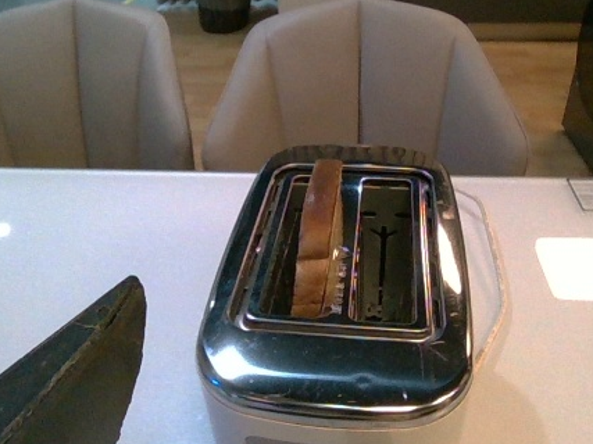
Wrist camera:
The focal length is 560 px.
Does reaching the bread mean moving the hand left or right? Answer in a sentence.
It's left for the bread.

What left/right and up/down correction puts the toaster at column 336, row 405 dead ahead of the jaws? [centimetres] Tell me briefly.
Just 0.3 cm left and 16.0 cm down.

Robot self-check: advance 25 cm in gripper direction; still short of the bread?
no

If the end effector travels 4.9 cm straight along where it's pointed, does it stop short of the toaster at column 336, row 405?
yes

